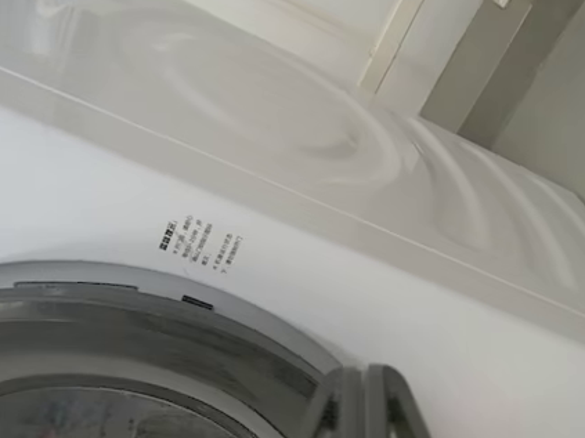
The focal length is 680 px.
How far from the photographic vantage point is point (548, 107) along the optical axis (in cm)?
113.8

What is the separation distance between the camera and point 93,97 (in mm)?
467

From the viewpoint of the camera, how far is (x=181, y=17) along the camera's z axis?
0.76m

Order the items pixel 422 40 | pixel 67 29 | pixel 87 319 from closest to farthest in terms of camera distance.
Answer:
pixel 87 319, pixel 67 29, pixel 422 40

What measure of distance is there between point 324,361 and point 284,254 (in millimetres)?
81

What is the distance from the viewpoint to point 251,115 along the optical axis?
58.1 centimetres

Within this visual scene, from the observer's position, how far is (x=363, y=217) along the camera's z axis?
49.1cm

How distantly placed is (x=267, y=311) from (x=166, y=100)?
17.3cm

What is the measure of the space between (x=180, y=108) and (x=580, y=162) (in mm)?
671

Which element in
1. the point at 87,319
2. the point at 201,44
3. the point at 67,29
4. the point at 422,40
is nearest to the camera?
the point at 87,319

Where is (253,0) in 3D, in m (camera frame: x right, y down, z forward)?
(-0.076, -0.425, 1.435)

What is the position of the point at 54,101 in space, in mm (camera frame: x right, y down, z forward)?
(-147, -70, 445)

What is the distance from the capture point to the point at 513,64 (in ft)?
4.01

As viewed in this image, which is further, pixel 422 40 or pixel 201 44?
pixel 422 40

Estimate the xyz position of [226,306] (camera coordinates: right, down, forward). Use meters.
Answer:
(-0.045, 0.058, 0.453)

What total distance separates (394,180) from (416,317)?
162 millimetres

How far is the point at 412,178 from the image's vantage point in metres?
0.63

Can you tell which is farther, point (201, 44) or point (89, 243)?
point (201, 44)

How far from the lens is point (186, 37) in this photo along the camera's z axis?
69.8 cm

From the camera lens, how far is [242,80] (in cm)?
65.9

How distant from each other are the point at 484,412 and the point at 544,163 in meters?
0.66

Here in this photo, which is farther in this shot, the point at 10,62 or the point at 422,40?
the point at 422,40

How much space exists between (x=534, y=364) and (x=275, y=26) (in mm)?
1092
